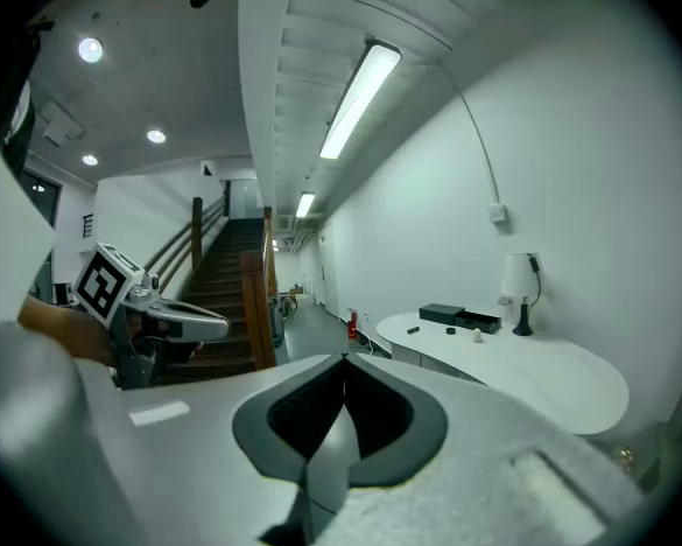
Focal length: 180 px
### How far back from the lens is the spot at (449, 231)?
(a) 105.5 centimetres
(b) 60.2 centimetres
a

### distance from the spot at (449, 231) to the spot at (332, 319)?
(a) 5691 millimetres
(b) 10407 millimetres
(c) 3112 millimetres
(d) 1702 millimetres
c

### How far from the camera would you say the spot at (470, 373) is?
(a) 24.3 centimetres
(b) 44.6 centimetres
b

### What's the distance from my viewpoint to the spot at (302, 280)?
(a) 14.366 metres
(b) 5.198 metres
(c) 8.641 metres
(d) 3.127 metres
b

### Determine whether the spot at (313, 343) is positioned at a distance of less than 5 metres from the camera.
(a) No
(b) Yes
b

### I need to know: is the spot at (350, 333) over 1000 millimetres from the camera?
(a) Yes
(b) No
a

